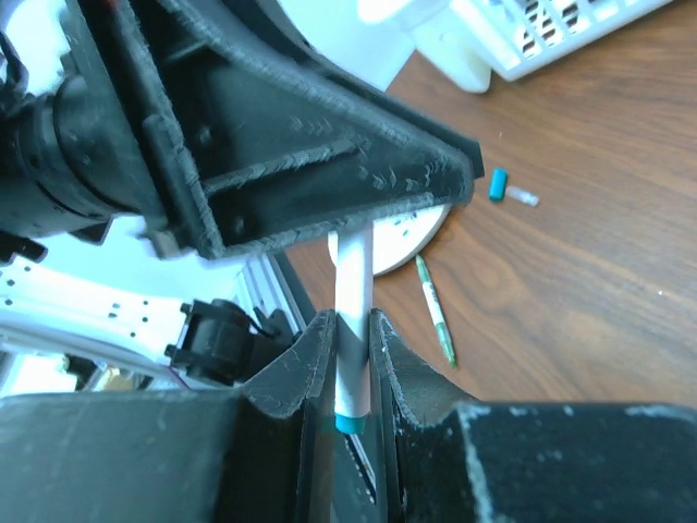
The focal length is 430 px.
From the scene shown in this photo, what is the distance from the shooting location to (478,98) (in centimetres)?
50.1

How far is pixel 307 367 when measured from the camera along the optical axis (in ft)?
0.309

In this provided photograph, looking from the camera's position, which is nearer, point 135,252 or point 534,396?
point 534,396

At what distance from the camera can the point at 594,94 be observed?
382mm

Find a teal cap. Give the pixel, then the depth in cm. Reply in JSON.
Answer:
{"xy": [498, 184], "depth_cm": 41.0}

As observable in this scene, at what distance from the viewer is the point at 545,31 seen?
412mm

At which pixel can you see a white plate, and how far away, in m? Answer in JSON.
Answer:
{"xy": [425, 230], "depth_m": 0.455}

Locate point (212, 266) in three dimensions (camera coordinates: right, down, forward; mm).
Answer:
(-256, -3, 760)

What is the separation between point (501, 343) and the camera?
1.133 feet

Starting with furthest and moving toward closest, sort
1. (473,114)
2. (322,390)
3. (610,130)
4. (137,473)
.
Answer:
(473,114), (610,130), (322,390), (137,473)

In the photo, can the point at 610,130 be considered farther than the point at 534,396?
Yes

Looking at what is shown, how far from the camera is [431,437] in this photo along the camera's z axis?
4.3cm

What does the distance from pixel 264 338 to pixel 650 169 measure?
42.7 centimetres

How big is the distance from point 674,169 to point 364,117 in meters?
0.289

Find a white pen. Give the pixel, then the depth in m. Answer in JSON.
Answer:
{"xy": [354, 283], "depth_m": 0.142}

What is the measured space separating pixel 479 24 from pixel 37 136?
1.247 feet

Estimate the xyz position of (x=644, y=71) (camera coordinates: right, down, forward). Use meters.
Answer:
(0.240, -0.164, 0.353)

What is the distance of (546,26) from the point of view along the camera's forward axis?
1.382 ft

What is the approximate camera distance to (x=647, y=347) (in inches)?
10.58

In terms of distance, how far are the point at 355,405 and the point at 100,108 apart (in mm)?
116
